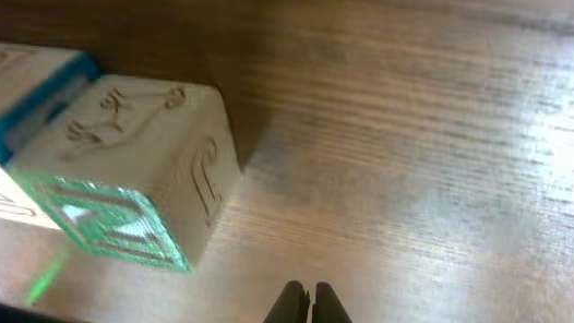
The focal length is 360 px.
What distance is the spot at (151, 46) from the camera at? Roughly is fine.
8 cm.
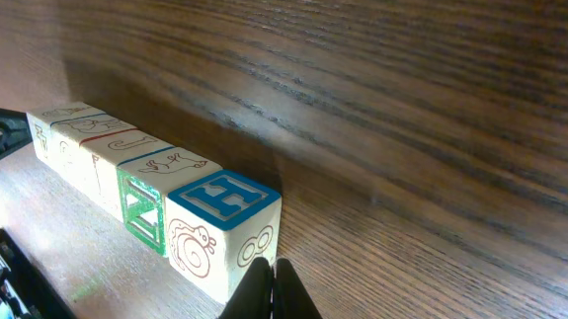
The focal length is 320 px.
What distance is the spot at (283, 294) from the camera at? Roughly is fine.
7 cm.
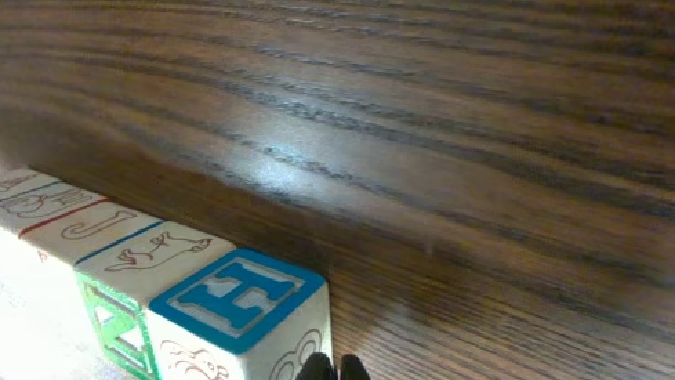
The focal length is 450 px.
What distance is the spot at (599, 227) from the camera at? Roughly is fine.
7 cm.
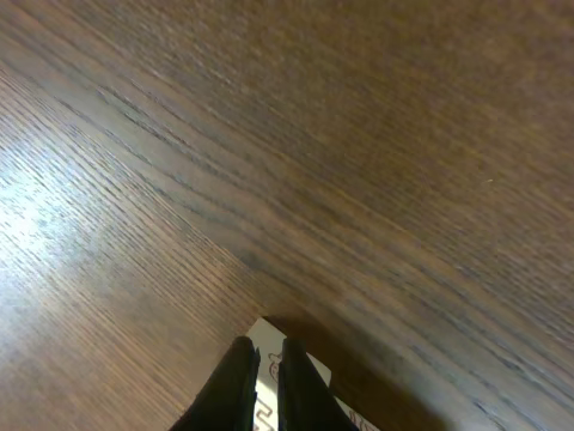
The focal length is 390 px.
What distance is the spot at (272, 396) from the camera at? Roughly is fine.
12 cm.
